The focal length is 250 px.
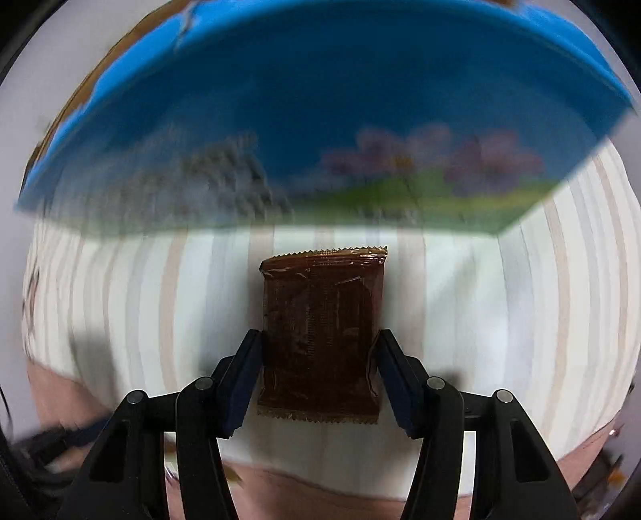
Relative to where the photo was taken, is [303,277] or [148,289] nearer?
[303,277]

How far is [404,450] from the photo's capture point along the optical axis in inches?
3.46

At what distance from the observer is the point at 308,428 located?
100 mm

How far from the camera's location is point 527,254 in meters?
0.087

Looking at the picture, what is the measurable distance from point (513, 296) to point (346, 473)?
117mm

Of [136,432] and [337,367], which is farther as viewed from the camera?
[337,367]

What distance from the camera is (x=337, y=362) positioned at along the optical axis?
96 mm

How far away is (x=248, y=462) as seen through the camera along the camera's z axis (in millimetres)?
102

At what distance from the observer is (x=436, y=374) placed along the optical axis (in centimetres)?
9.1

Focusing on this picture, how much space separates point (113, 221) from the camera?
0.112m

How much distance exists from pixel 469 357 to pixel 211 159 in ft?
0.402

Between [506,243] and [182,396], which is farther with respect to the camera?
[506,243]

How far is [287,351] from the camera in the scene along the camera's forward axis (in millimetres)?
100

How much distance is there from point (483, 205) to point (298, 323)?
0.086m

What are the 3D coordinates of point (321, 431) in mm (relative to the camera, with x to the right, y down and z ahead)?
(2, 74, 98)

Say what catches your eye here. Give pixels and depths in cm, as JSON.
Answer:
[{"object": "blue snack box", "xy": [320, 100], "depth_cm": 4.0}, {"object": "brown snack packet", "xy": [320, 320], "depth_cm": 9.9}]

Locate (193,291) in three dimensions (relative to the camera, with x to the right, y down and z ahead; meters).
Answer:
(-0.067, 0.011, 0.122)

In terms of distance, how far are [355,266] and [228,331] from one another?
7.0cm
